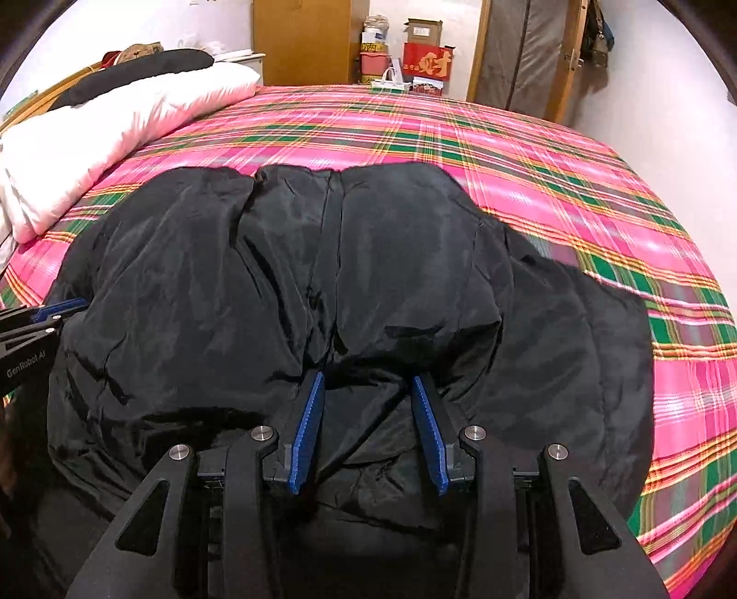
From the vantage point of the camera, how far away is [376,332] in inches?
4.16

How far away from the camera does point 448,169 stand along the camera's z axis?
34.7 cm

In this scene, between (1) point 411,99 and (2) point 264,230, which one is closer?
(2) point 264,230

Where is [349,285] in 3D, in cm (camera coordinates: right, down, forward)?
(-0.7, -1.1, 11.5)

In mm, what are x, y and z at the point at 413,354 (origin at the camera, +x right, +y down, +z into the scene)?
(17, 16, 105)

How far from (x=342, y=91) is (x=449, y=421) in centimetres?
99.2

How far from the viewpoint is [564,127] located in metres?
0.657

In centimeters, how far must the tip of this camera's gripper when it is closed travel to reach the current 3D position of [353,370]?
2.7

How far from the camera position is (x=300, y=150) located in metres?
0.368

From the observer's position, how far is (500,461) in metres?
0.060

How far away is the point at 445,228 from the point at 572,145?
790 mm

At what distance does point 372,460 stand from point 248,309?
78 millimetres

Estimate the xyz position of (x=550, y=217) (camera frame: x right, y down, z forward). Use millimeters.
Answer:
(235, -121, 296)

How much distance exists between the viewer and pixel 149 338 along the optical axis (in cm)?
9.9

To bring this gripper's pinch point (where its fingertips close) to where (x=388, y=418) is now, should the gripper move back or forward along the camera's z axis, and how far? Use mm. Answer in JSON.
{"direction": "back", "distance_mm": 23}

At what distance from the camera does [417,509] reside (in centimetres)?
8.7

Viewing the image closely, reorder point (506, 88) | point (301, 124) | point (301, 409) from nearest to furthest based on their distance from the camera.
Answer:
point (301, 409) < point (301, 124) < point (506, 88)

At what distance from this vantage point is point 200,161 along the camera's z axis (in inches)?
14.46

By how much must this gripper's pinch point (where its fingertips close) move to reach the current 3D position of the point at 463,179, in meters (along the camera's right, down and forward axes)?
(0.125, -0.212, 0.202)

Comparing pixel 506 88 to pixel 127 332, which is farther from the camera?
pixel 506 88

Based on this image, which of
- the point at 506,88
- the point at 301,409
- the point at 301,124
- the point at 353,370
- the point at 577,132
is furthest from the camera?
the point at 506,88

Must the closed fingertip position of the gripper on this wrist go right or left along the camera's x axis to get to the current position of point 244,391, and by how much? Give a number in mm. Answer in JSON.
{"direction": "left", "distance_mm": 49}

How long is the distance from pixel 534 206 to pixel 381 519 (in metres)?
0.376

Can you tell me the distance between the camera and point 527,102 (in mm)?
1769

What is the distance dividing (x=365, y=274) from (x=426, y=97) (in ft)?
3.050

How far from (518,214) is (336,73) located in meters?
2.075

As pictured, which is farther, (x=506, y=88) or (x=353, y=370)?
(x=506, y=88)
